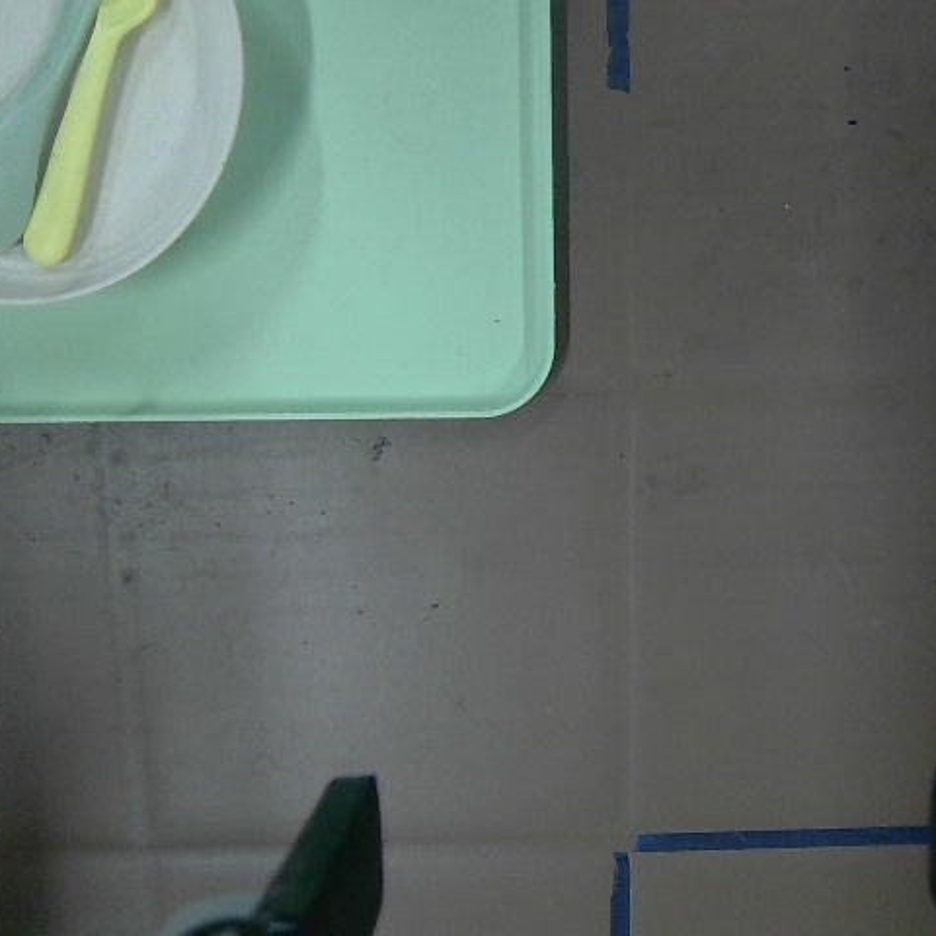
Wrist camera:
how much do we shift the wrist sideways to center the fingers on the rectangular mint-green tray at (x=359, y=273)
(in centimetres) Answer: 11.7 to the left
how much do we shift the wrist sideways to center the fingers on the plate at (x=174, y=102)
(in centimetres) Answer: 19.7 to the left
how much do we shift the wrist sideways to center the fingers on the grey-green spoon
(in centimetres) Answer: 27.7 to the left
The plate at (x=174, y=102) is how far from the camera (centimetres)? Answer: 40.9
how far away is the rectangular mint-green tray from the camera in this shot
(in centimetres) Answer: 42.3
